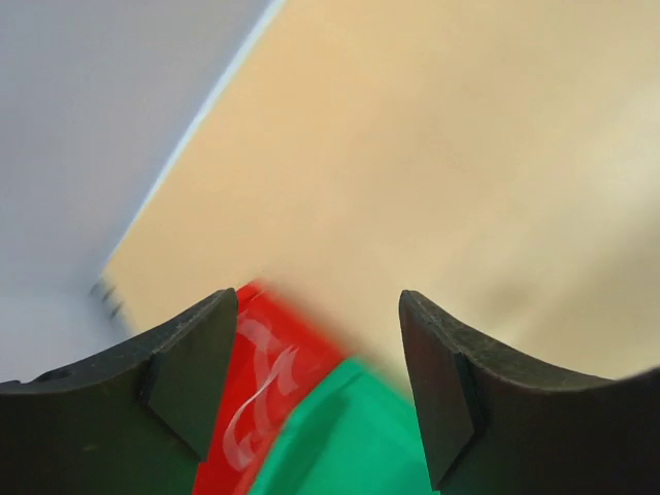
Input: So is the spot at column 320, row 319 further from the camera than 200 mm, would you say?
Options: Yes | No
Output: Yes
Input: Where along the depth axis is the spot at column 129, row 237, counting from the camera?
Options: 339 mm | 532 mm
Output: 532 mm
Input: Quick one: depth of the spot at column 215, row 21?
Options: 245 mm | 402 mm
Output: 402 mm
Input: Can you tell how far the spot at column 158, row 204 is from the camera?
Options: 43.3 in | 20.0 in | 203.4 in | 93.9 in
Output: 20.0 in
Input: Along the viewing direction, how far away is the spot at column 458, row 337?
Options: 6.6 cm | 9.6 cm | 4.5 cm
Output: 9.6 cm
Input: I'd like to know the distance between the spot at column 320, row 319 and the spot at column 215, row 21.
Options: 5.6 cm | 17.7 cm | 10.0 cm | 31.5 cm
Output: 31.5 cm
